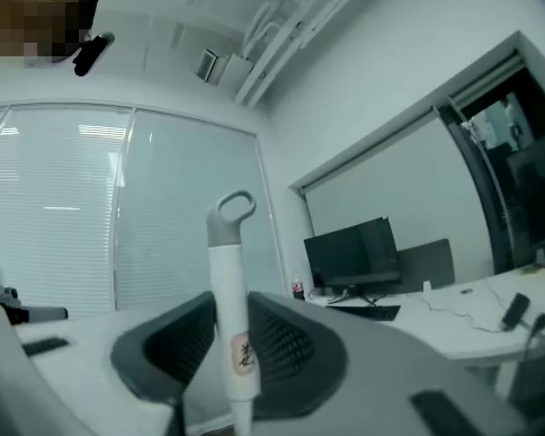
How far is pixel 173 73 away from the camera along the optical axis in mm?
1202

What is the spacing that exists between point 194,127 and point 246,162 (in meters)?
0.533

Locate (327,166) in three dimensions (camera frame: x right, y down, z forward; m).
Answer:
(0.458, -0.420, 1.377)

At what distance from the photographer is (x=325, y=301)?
1114 mm

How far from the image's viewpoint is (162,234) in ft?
2.796

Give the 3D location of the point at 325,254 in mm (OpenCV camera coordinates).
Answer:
(364, 242, 1147)

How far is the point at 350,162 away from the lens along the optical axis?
1.307 m

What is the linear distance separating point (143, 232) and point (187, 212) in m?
0.299

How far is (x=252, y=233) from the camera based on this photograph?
4.162ft

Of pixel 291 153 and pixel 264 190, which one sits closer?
pixel 264 190

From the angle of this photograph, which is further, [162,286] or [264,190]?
[264,190]

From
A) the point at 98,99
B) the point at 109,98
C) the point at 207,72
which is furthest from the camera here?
the point at 207,72

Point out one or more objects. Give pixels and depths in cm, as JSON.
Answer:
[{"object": "white broom handle", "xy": [226, 250], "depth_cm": 10.0}]

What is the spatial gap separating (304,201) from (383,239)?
3.118 feet

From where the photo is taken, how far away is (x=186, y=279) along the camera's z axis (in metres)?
0.872

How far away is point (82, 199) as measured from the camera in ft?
1.924

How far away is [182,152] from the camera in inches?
42.31

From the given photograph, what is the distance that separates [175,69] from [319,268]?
2311mm
